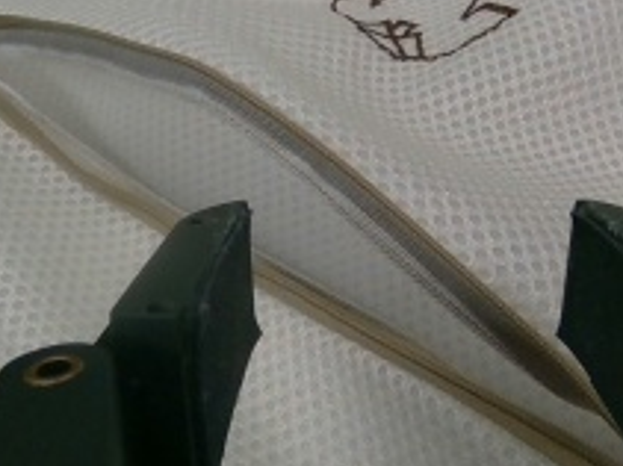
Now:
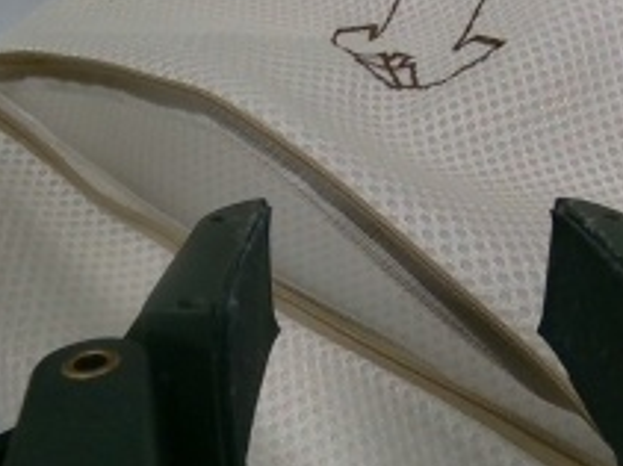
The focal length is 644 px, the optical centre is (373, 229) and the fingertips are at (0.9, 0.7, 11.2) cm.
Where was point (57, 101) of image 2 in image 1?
[36, 70]
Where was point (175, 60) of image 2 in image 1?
[163, 27]
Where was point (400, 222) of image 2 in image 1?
[409, 207]
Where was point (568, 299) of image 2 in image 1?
[589, 302]
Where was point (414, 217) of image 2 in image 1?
[423, 201]
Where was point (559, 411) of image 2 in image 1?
[576, 410]
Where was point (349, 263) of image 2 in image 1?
[351, 247]
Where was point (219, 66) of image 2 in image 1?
[211, 34]
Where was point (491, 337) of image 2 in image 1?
[504, 330]
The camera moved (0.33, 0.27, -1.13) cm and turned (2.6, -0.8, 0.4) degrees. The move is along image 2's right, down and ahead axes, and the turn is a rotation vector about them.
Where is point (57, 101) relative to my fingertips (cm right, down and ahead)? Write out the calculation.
In image 1: (36, 70)
Lens distortion: small
With the camera's turn undone = (36, 70) rotated by (-2.6, 0.8, -0.4) degrees = (50, 104)
Disparity in x = 50 - 57 = -7 px, too small to triangulate
Estimated depth: about 19.2 cm
Right of the camera = (x - centre x) * depth / focal length = (57 - 373) * 19.2 / 644 = -9.4 cm
Down from the camera = (y - centre y) * depth / focal length = (101 - 229) * 19.2 / 644 = -3.8 cm
From the fingertips = (right, down, depth) - fingertips = (-9.4, -3.8, 19.2) - (0.9, 0.7, 11.2) = (-10.3, -4.5, 8.0) cm
Would closing now pinch that exact spot? no
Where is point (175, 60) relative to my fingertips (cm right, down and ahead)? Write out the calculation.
In image 1: (163, 27)
Lens distortion: small
With the camera's turn undone = (163, 27) rotated by (-2.6, 0.8, -0.4) degrees = (174, 61)
Disparity in x = 174 - 175 = -1 px, too small to triangulate
Estimated depth: about 17.7 cm
Right of the camera = (x - centre x) * depth / focal length = (175 - 373) * 17.7 / 644 = -5.4 cm
Down from the camera = (y - centre y) * depth / focal length = (60 - 229) * 17.7 / 644 = -4.6 cm
From the fingertips = (right, down, depth) - fingertips = (-5.4, -4.6, 17.7) - (0.9, 0.7, 11.2) = (-6.3, -5.3, 6.5) cm
Would closing now pinch that exact spot? no
